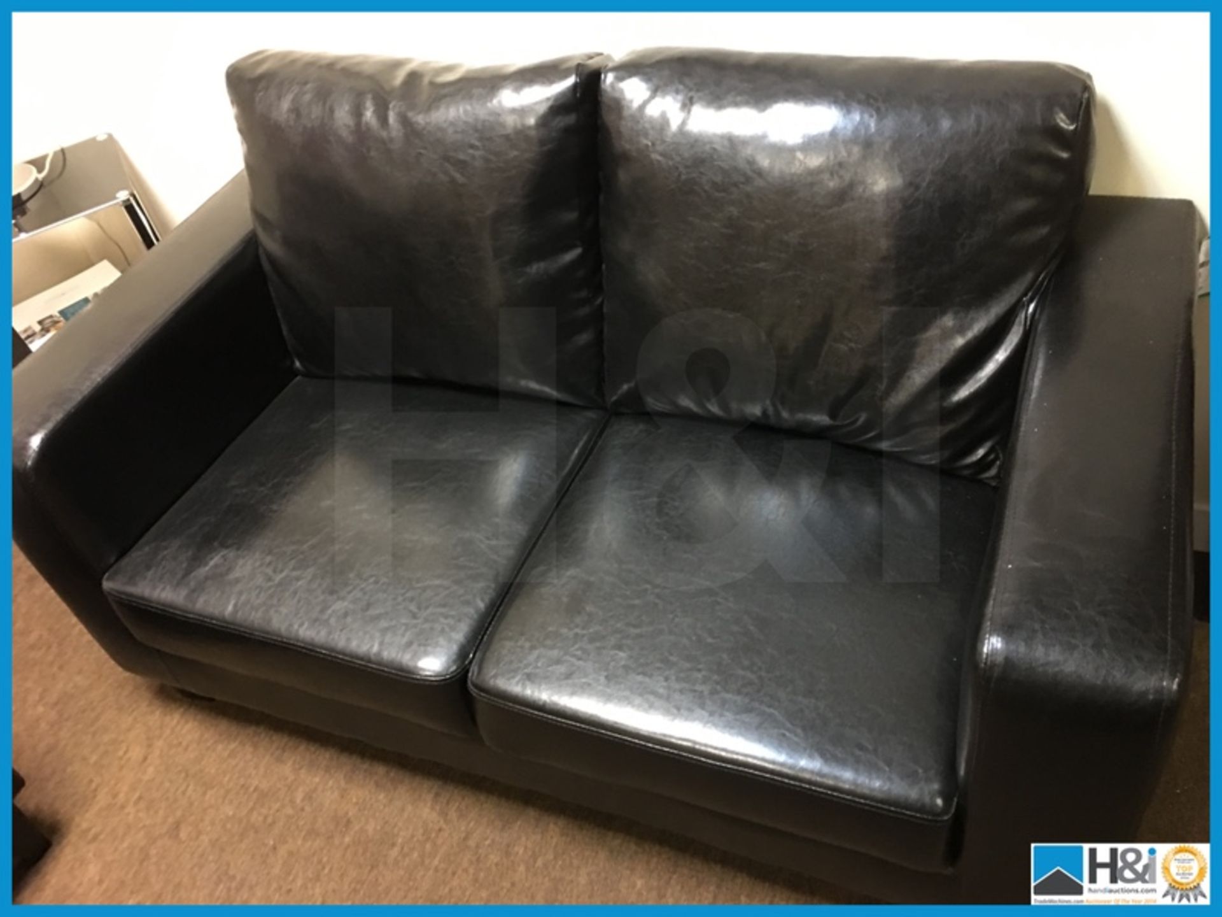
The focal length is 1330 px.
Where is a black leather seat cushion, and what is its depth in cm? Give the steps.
Location: (749, 633)
Edges: (511, 593), (958, 670)
Apparent size = sqrt((958 - 511)^2 + (670 - 593)^2) = 454 px
Real size ≈ 55.7 cm
Depth = focal length * real size / apparent size = 1330 * 55.7 / 454 = 163.2 cm
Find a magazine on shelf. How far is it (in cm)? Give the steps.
Location: (60, 304)
Edges: (17, 333), (114, 265)
Apparent size = sqrt((114 - 17)^2 + (333 - 265)^2) = 118 px
Real size ≈ 20.6 cm
Depth = focal length * real size / apparent size = 1330 * 20.6 / 118 = 232.2 cm
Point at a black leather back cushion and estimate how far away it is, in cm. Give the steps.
Location: (836, 241)
Edges: (605, 241), (1063, 237)
Apparent size = sqrt((1063 - 605)^2 + (241 - 237)^2) = 458 px
Real size ≈ 59.2 cm
Depth = focal length * real size / apparent size = 1330 * 59.2 / 458 = 171.9 cm
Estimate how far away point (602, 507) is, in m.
1.806
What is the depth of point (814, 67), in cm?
170.0
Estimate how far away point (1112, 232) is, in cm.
171.2
